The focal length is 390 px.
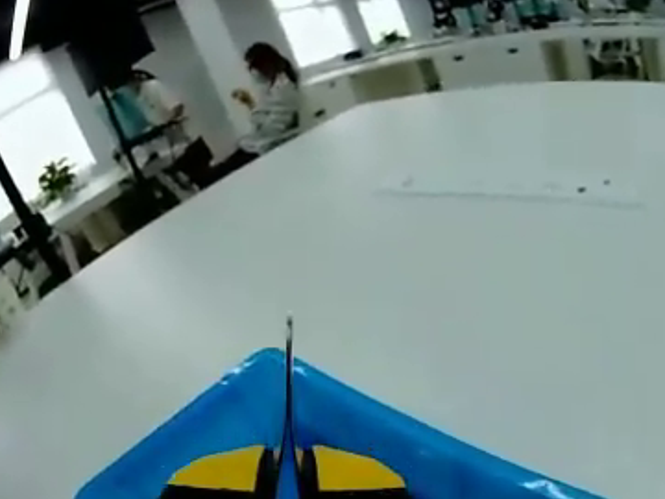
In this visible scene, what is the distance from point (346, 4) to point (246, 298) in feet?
20.88

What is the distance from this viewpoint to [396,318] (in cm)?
24.9

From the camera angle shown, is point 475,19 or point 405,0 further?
point 405,0

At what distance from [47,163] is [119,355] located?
4.14 m

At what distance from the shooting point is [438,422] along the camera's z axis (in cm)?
17.1

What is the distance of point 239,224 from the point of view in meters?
0.50

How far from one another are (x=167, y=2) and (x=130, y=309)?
5053 mm

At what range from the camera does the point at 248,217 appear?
52.0 centimetres

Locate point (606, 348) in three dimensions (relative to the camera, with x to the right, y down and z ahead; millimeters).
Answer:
(150, 50, 167)

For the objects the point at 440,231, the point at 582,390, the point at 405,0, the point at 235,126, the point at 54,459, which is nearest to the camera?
the point at 582,390

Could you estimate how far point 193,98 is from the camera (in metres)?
4.17

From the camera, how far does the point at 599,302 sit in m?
0.20

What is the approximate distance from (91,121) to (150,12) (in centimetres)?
155.8

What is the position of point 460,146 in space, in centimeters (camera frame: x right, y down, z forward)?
(17.9, -14.0, 50.4)

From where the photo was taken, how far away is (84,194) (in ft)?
6.69

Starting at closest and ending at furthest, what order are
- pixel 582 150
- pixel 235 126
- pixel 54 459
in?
pixel 54 459, pixel 582 150, pixel 235 126

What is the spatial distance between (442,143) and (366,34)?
19.498 ft

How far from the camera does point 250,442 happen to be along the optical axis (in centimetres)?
17.0

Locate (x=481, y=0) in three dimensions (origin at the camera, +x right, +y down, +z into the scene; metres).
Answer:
(2.045, -3.220, 4.086)

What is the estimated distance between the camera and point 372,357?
225 millimetres

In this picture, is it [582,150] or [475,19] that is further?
[475,19]

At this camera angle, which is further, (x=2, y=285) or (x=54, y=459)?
(x=2, y=285)

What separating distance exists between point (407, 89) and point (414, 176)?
10.411 ft
